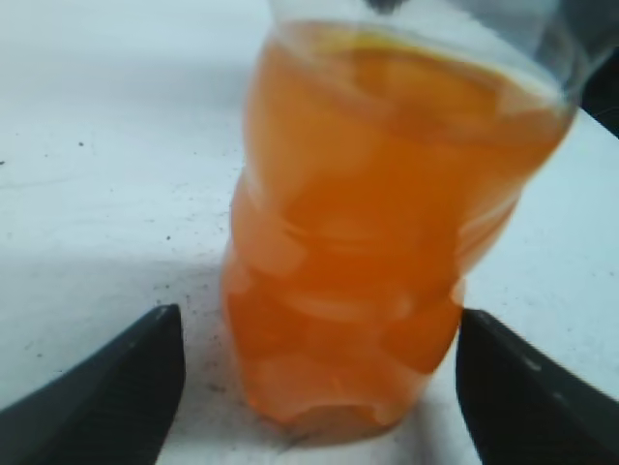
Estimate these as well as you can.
What is the depth value of pixel x=228, y=392? Round it. Tell me briefly. Answer: 12 cm, roughly.
What depth does the camera see pixel x=115, y=193 at? Round it. Tell me briefly. Answer: Close to 18 cm.
Pick the nearer of pixel x=253, y=416 and pixel x=109, y=357. Tell me briefly. Answer: Pixel x=109, y=357, by the look of it.
Tell me how far into the scene pixel x=124, y=110 sits, measured from the camera. Round it. Tell me briefly. Answer: 22 cm from the camera.
Is pixel x=73, y=39 more than 40 cm from where the picture was taken? Answer: No.
